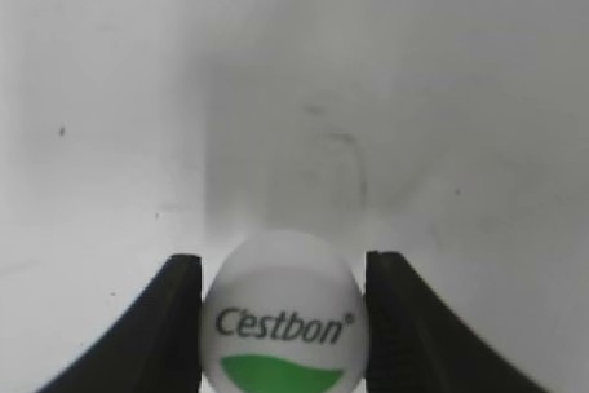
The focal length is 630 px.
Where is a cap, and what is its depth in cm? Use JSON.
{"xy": [286, 343], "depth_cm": 11.0}
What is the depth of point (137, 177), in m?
0.129
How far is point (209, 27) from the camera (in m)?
0.117
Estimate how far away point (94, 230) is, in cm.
13.4
